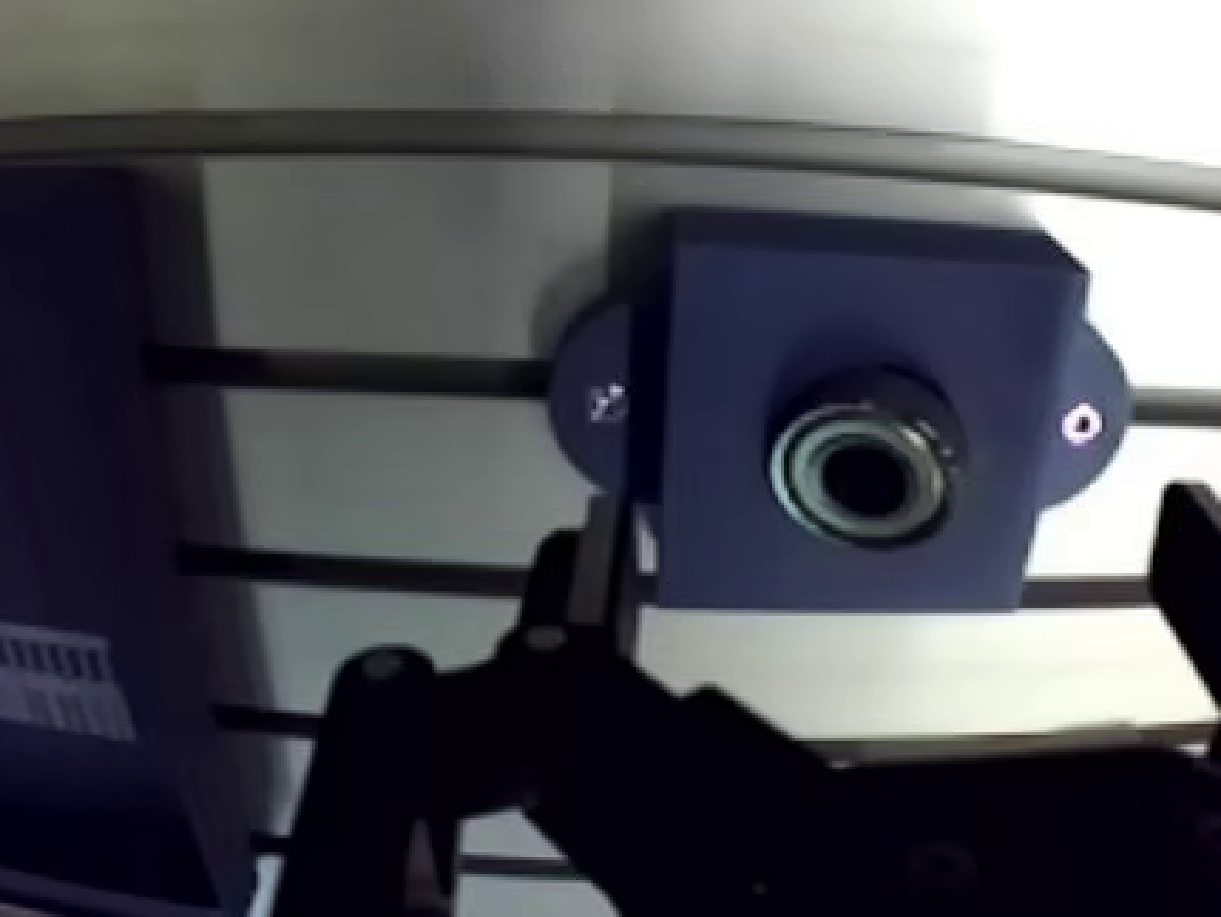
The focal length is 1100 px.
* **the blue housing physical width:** 3 inches.
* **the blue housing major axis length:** 5 inches.
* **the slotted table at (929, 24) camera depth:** 7 inches.
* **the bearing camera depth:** 8 inches.
